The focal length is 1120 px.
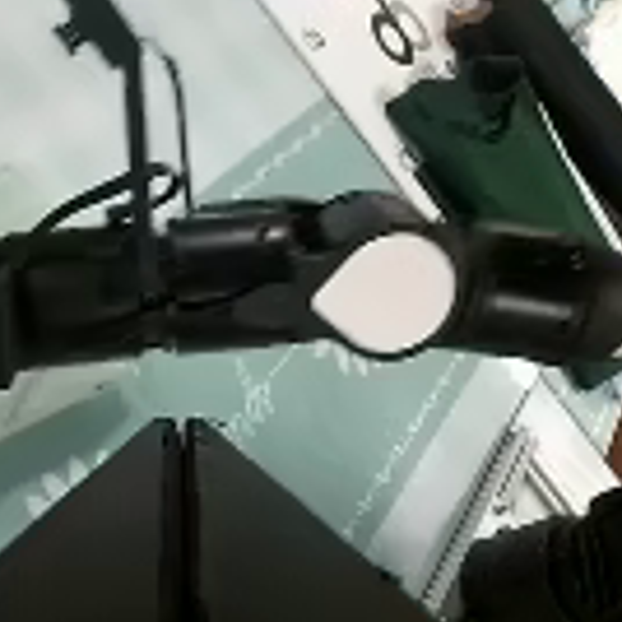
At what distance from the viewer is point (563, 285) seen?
514 mm

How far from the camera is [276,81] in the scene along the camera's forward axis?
3.109 ft

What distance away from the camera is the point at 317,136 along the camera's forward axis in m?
0.955

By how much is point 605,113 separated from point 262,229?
91.6 cm

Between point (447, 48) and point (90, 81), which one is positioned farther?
point (447, 48)

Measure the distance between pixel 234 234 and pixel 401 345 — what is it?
0.087m

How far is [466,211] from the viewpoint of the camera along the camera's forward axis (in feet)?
3.499

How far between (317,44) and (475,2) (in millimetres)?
363

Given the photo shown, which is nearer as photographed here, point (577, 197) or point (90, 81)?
point (90, 81)

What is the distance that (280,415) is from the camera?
2.520 ft

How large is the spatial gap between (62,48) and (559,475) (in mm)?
540

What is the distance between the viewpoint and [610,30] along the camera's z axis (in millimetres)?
1463

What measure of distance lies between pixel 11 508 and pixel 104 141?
284mm

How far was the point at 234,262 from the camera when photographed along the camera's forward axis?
18.51 inches

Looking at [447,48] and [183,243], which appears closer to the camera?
[183,243]

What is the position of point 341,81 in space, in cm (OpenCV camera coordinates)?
(2.8, -21.1, 102.6)

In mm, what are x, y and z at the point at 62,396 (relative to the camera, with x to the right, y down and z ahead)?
(-144, 50, 641)

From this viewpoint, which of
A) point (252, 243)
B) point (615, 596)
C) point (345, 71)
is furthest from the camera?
point (345, 71)

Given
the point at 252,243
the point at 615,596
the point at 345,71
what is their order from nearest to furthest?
1. the point at 252,243
2. the point at 615,596
3. the point at 345,71

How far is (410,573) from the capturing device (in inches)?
31.11

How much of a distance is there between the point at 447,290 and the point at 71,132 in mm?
358

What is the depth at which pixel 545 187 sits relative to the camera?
1.133m

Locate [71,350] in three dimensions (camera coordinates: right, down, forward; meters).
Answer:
(-0.104, 0.017, 0.481)
